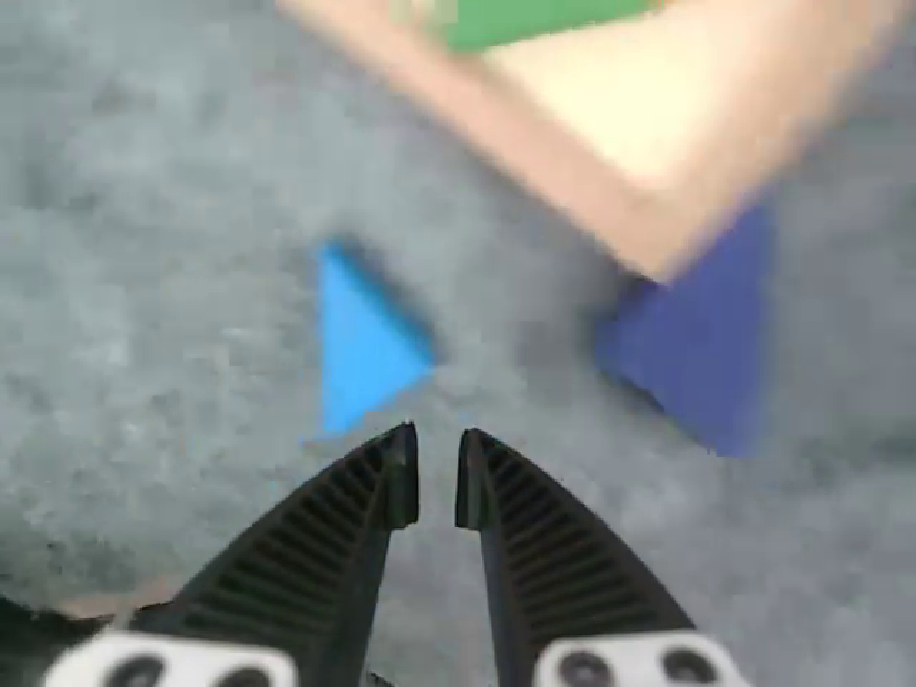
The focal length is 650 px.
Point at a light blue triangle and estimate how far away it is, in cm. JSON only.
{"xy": [361, 345], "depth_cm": 13.9}
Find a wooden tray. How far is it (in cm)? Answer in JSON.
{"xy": [573, 172], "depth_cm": 12.4}
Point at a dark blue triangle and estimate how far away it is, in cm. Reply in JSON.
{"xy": [702, 351], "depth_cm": 14.3}
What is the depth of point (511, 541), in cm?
9.6
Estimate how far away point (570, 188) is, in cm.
12.5
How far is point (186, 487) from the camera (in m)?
0.17
